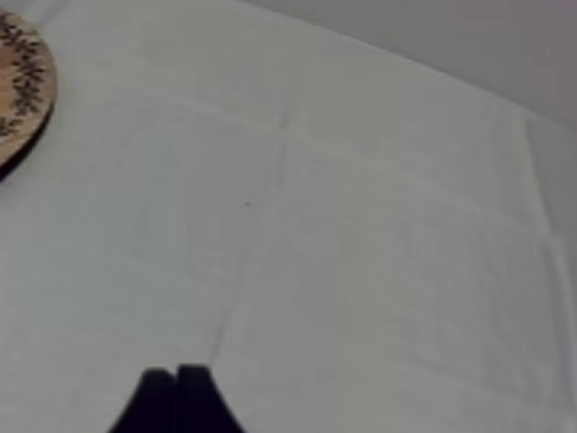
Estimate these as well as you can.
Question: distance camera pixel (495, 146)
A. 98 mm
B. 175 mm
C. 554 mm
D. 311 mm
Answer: C

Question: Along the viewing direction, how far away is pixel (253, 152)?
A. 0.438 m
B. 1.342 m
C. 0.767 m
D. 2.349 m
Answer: A

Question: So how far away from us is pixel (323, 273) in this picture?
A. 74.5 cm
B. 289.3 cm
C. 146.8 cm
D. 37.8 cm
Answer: D

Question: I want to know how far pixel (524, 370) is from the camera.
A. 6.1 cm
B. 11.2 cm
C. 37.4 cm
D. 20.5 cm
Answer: C

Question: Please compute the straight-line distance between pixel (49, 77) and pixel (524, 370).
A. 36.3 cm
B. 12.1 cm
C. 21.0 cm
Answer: A

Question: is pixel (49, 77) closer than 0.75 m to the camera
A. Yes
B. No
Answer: A

